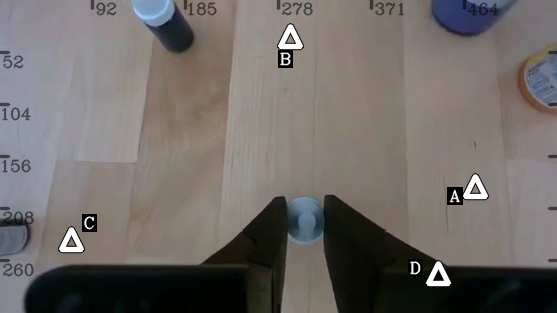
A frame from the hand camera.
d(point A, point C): 207 millimeters
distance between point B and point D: 146 millimeters
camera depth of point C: 146 millimeters
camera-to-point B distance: 157 millimeters
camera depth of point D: 39 millimeters
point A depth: 135 millimeters
